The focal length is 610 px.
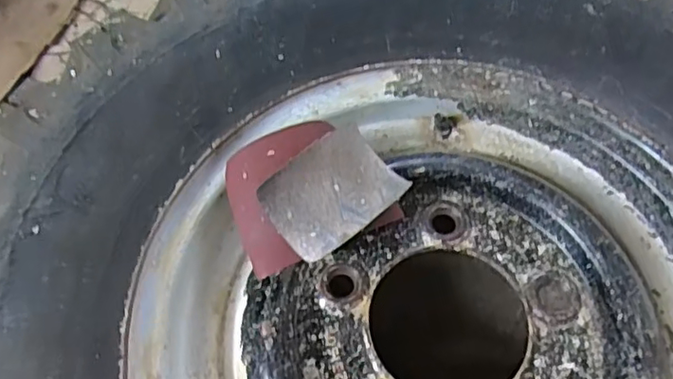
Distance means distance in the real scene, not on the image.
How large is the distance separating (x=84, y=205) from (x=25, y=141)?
0.271 feet

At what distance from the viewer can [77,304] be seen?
40.0 cm

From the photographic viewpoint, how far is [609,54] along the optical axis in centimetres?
51.0

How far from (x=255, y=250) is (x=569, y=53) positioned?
1.017ft

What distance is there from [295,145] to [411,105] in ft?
0.395

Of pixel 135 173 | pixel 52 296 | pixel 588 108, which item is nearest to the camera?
pixel 52 296

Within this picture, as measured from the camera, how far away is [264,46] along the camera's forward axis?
0.512 metres

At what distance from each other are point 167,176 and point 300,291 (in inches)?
5.27

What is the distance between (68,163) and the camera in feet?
1.452

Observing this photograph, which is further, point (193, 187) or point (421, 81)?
point (421, 81)

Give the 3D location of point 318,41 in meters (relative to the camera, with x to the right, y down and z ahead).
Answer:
(-0.016, -0.126, 0.518)

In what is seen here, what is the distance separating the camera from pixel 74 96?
1.581ft

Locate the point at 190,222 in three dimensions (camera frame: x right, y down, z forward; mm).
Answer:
(-112, 25, 464)

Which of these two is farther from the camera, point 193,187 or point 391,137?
point 391,137

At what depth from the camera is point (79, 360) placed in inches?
15.12

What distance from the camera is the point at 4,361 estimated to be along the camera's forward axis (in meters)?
0.368

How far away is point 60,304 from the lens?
39.5cm

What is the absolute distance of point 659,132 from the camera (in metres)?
0.487

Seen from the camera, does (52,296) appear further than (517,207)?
No

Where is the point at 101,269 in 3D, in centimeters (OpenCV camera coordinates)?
(-16.1, 5.5, 41.8)

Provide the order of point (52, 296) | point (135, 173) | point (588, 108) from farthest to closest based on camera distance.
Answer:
point (588, 108) > point (135, 173) > point (52, 296)

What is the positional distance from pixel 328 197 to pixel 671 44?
313 millimetres

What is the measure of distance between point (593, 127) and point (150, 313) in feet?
1.245
